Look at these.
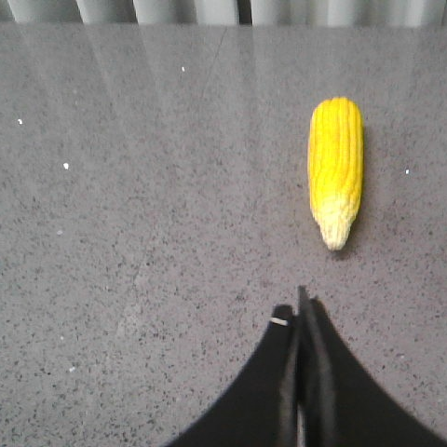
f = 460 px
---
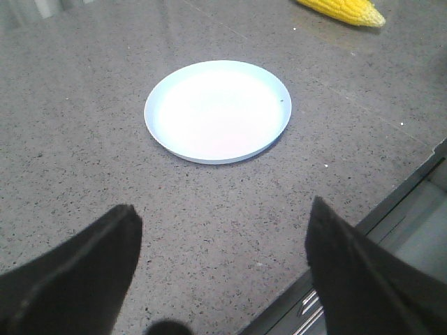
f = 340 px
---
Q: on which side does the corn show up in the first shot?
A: right
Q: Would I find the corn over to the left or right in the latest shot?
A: right
